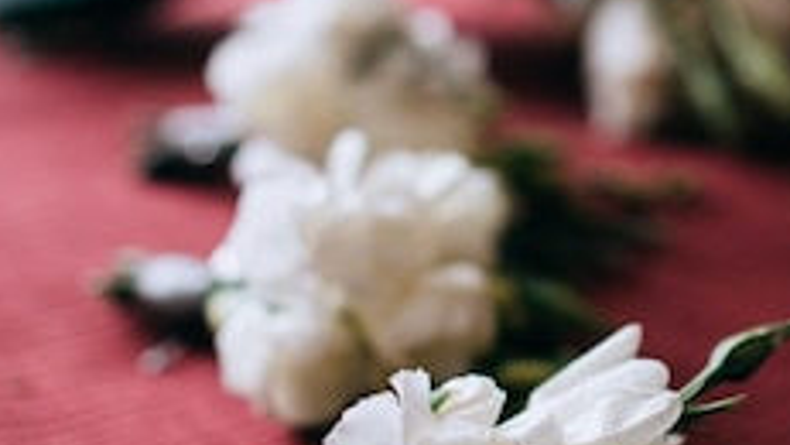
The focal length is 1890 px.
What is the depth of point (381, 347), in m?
0.280
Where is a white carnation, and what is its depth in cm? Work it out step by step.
Position in the image: (350, 63)
Endpoints: (217, 46), (490, 87)
Span in pixels = sqrt((490 - 217)^2 + (87 - 46)^2) = 276 px
Actual span: about 5.2 cm
Distance from the camera = focal length * actual span / span in pixels = 1890 * 5.2 / 276 = 35.6 cm
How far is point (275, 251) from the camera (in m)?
0.274
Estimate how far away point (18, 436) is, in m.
0.292
